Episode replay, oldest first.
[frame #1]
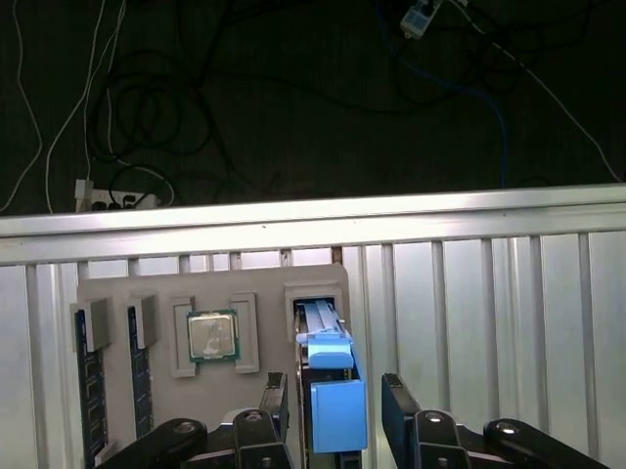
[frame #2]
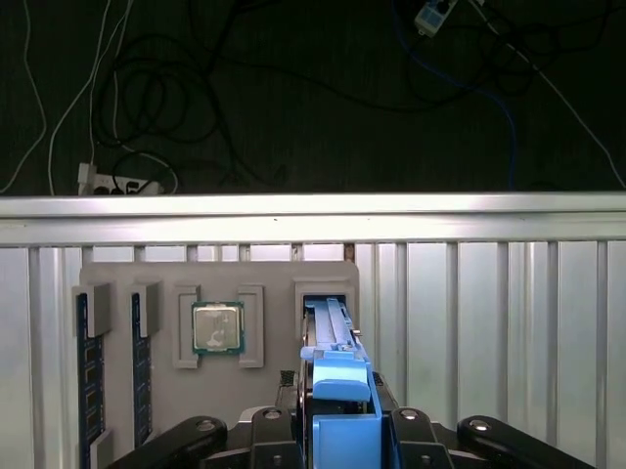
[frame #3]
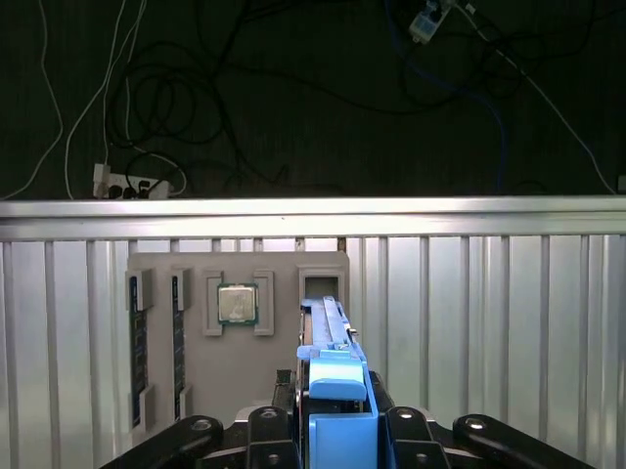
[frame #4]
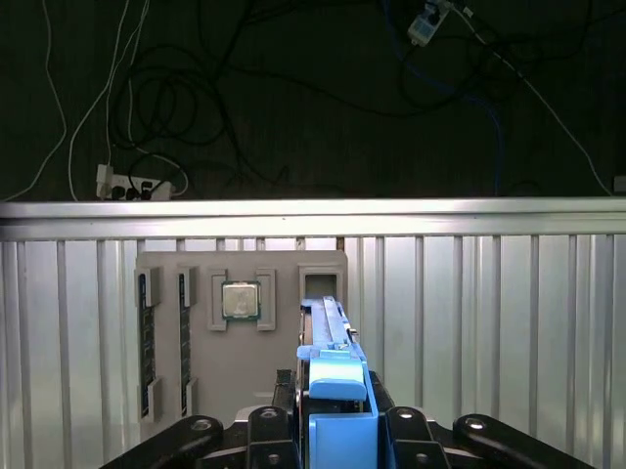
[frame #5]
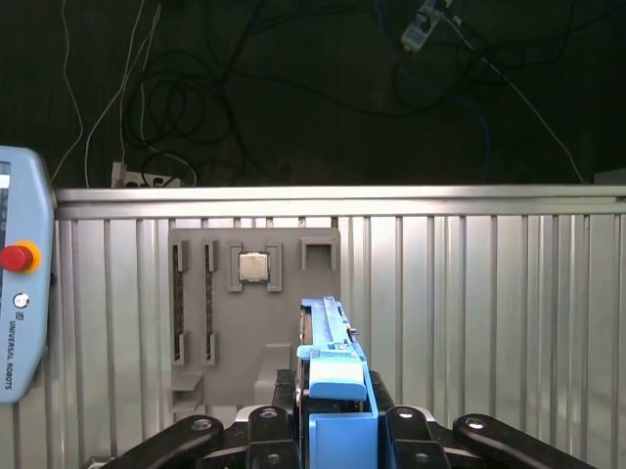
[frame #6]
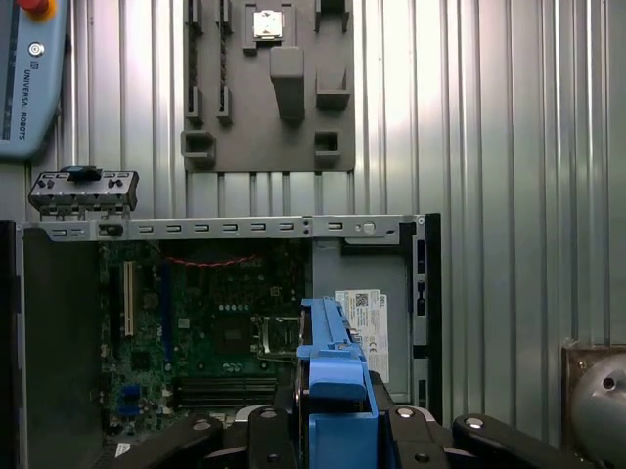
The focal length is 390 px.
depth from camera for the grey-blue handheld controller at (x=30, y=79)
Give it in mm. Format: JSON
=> {"estimate_mm": 439}
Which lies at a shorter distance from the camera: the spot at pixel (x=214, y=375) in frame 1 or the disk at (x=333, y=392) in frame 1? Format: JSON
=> {"estimate": "disk at (x=333, y=392) in frame 1"}
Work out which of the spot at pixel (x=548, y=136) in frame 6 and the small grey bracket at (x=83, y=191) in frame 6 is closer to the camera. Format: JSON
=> {"estimate": "small grey bracket at (x=83, y=191) in frame 6"}
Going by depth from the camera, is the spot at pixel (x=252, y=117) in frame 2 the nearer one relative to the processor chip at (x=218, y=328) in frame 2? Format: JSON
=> {"estimate": false}
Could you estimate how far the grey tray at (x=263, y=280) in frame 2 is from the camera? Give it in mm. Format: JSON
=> {"estimate_mm": 288}
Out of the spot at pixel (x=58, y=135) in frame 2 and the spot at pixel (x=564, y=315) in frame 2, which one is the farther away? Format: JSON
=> {"estimate": "spot at pixel (x=58, y=135) in frame 2"}
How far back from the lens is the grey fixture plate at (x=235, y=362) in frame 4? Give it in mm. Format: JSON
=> {"estimate_mm": 383}
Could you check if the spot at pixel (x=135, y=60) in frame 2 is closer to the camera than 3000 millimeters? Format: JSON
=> {"estimate": true}
